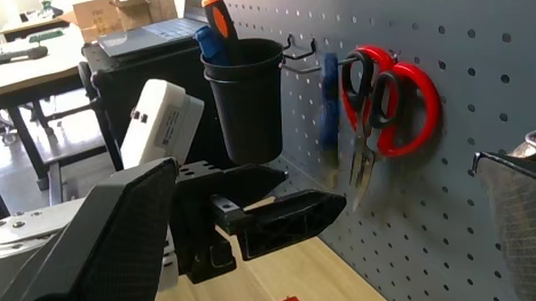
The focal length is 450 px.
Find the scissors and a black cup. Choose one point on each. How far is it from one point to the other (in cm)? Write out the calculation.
Scissors: at (393, 78), depth ≈ 31.4 cm
Black cup: at (245, 89), depth ≈ 41.7 cm
Offset across the image ≈ 10.9 cm
Depth offset = 41.7 − 31.4 = 10.3 cm
Straight-line distance = √(offset across the image² + depth offset²) = √(10.9² + 10.3²) = 15.0 cm
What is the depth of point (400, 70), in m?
0.313
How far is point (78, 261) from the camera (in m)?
0.067
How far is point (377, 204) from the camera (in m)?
0.425
